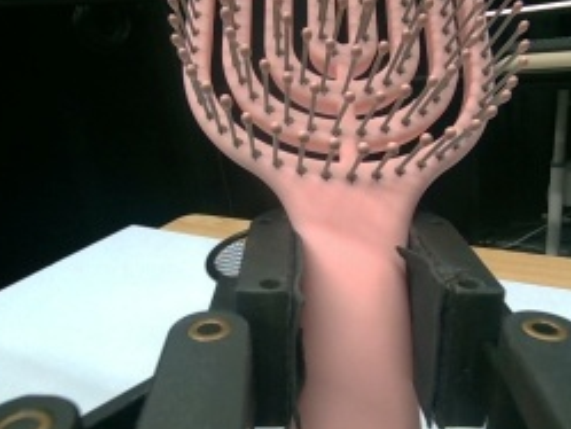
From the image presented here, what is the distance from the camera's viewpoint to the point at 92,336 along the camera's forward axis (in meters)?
0.43

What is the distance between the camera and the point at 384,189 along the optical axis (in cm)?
8.8

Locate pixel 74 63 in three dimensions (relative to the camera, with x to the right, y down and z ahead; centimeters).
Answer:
(-51.9, -37.4, 124.8)

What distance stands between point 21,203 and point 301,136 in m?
1.22

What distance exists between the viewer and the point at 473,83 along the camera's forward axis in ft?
0.29

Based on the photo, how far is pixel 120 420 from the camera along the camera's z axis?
0.205ft

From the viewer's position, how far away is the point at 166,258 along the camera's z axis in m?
0.57

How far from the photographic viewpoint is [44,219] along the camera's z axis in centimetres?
119.9

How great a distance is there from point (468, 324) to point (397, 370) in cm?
1.7

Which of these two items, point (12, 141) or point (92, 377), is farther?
point (12, 141)

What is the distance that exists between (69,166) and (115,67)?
0.995 ft

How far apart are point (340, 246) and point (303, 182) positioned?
13 mm

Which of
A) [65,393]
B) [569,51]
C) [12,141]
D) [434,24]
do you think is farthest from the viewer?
[569,51]

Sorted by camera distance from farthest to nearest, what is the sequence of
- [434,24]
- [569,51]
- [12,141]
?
[569,51]
[12,141]
[434,24]

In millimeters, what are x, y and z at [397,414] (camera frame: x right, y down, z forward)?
(18, 32, 80)

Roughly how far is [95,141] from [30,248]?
32.3cm

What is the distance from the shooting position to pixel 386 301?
83 mm

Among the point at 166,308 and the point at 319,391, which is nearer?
the point at 319,391

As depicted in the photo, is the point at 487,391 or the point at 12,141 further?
the point at 12,141

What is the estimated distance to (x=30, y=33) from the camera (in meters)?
1.14

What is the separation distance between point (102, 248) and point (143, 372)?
283 millimetres

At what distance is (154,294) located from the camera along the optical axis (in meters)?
0.49

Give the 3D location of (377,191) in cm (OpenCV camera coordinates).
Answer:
(1.6, -0.4, 8.8)
